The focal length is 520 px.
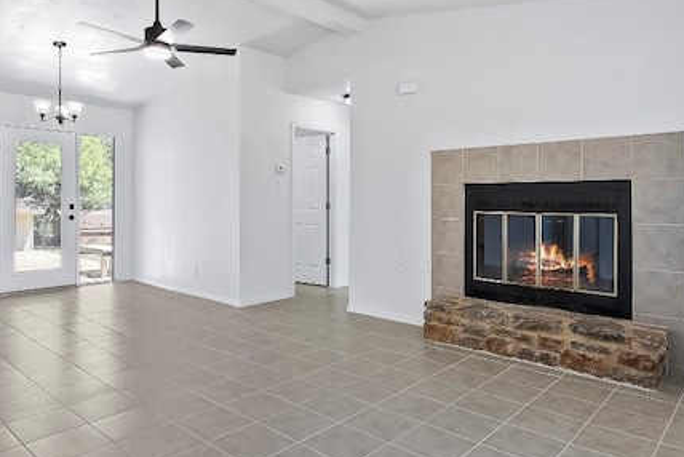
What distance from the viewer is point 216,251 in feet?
21.0

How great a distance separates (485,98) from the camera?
4842 mm

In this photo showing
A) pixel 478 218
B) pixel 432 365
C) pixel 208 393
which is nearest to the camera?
pixel 208 393

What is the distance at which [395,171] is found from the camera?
548 cm

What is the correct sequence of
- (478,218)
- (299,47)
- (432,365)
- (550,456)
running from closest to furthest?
(550,456), (432,365), (478,218), (299,47)

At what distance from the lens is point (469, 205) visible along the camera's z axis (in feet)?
16.5

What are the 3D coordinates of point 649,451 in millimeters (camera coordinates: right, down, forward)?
(1580, 1142, 2914)

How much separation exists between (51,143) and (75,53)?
200 centimetres

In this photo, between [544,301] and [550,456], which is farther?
[544,301]

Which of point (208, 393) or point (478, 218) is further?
point (478, 218)

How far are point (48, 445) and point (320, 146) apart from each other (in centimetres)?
543

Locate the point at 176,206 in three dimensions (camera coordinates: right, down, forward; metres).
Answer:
(-2.28, -0.30, 7.02)

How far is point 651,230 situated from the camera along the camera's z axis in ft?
13.3

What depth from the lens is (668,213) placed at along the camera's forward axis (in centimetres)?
400

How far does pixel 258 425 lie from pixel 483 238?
9.30 feet

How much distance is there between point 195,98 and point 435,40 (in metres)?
3.21

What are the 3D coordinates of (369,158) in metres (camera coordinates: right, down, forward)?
(0.29, -0.76, 5.66)

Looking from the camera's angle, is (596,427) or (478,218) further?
(478,218)

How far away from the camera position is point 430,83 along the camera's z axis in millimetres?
5171

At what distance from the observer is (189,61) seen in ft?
20.8

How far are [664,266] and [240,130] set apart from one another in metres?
4.29

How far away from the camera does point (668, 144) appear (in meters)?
3.96

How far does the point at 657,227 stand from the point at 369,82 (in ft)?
9.85
